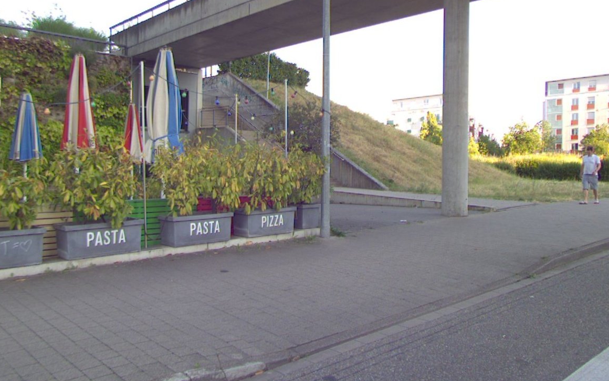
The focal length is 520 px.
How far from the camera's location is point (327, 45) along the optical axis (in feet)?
29.1

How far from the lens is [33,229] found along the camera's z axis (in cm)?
587

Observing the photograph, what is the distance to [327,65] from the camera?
8.89m

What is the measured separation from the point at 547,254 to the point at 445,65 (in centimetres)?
619

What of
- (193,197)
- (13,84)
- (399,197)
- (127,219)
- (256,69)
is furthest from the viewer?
(256,69)

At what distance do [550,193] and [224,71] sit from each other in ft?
55.8

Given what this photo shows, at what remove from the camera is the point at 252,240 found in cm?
823

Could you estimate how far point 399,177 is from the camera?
2194 cm

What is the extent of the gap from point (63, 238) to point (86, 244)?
0.31 metres

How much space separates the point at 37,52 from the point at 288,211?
14.5 meters

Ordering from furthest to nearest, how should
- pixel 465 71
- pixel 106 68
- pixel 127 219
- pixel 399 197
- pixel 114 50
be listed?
pixel 114 50
pixel 106 68
pixel 399 197
pixel 465 71
pixel 127 219

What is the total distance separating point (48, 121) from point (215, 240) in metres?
14.0

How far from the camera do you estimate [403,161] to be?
81.5 ft

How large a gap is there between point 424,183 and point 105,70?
1309 cm

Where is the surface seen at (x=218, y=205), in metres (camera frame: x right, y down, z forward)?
(-1.36, 0.22, 8.22)

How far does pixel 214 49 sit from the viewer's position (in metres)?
20.2

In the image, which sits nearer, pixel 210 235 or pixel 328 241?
pixel 210 235

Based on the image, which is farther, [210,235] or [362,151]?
[362,151]

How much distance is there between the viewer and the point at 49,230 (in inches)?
256

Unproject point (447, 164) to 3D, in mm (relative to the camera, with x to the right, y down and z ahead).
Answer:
(3407, -604, 12648)

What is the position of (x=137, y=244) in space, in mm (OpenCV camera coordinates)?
(-2207, 682, 6802)

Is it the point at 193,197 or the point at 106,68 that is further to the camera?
the point at 106,68

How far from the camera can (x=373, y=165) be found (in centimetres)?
2211
